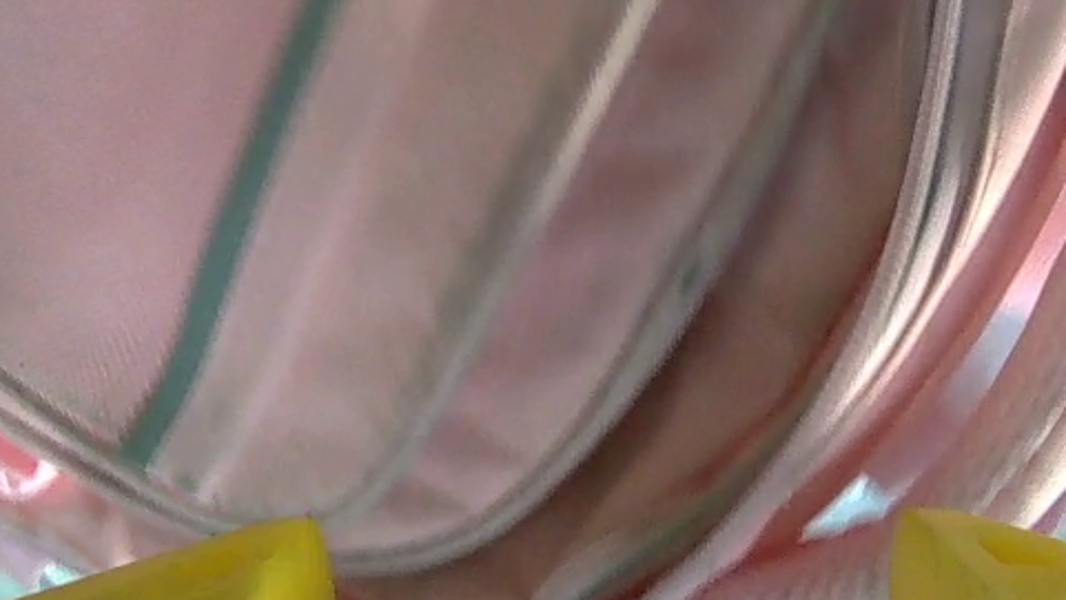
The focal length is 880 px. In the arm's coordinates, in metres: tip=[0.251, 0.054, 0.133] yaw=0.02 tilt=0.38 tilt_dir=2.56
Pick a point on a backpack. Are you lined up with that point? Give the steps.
Backpack: at (544, 98)
Spot straight below the gripper: (730, 321)
Gap right in the picture ~ -0.029 m
Gap up in the picture ~ 0.043 m
Picture right, in the arm's axes = (cos(yaw), sin(yaw)) = (cos(0.02), sin(0.02)) = (1.000, 0.020)
Picture up, in the arm's axes = (-sin(yaw), cos(yaw)) = (-0.020, 1.000)
Move = gap right * picture right + gap up * picture up = -0.029 * (1.000, 0.020) + 0.043 * (-0.020, 1.000) = (-0.030, 0.042) m
New position = tip + move = (0.251, 0.054) + (-0.030, 0.042) = (0.221, 0.096) m
Length of the move = sqrt((-0.030)**2 + 0.042**2) = 0.052 m
Lined up (within 0.02 m)? 0.052 >= 0.02, so no
